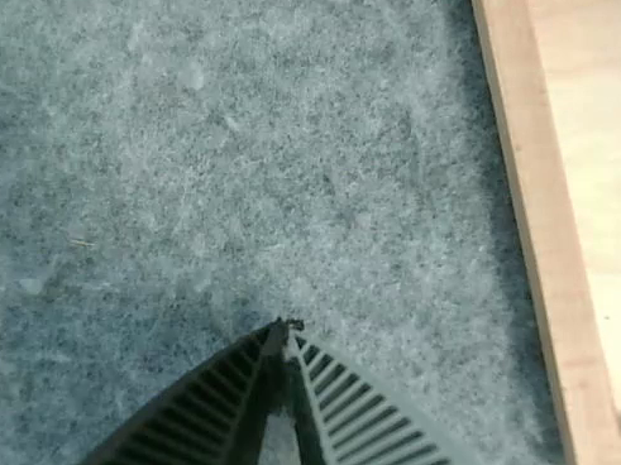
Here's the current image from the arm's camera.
Input: Tell me the distance from the viewpoint to the tray at (538,199). Answer in millimetres.
Output: 124
Input: How far into the scene is pixel (114,32), counting from the camera in millimetres?
Output: 150
Input: Distance, the tray at (538,199) to pixel (216,396) in millimetres?
Output: 78
Input: What's the depth to pixel (216,396) in millimetres?
Output: 100
Input: Depth to pixel (548,423), please. Answer in millimetres.
Output: 125
Input: Checking: how far is pixel (520,111) from my camera right now in millimetres?
Output: 127
Input: Please report the distance between the lens and pixel (214,54). Answer in millimetres.
Output: 146
Input: In this photo, does pixel (611,177) lie less than 240 mm from the point the shot was taken from?
Output: yes
